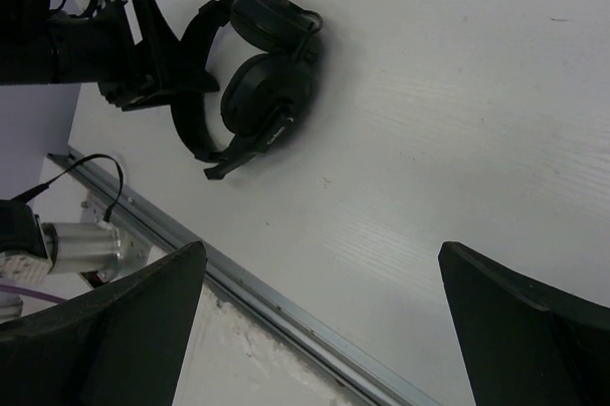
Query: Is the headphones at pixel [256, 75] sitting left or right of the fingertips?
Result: left
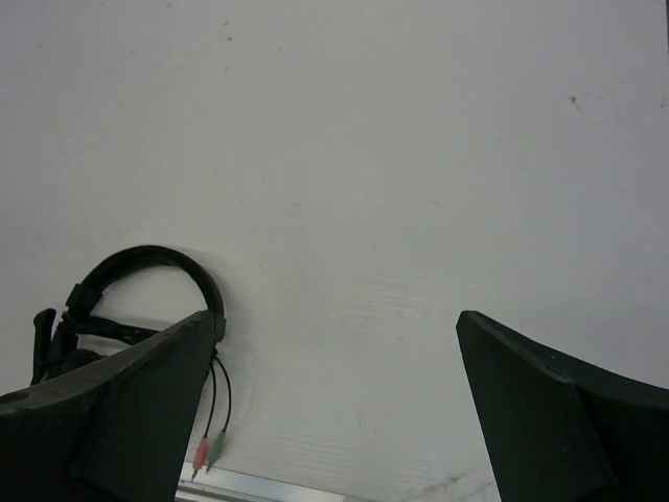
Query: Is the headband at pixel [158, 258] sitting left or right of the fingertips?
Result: left
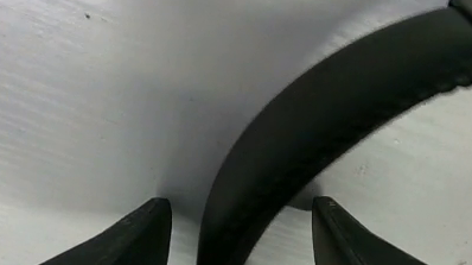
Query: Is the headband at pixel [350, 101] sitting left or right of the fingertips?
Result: right
